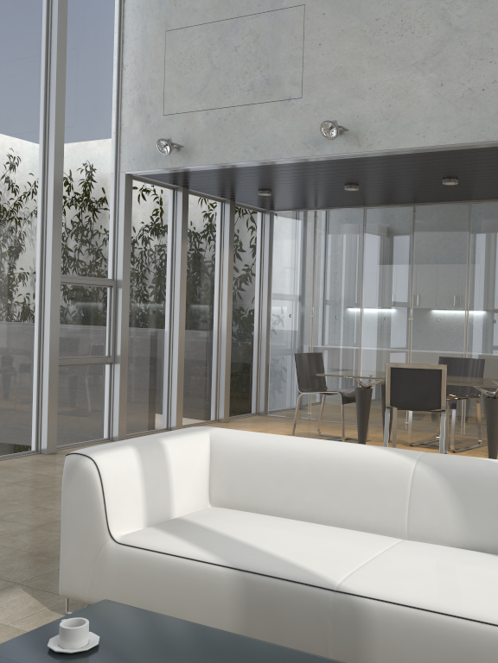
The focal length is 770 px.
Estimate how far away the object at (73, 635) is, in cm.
205.5
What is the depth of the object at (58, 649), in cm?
204.9
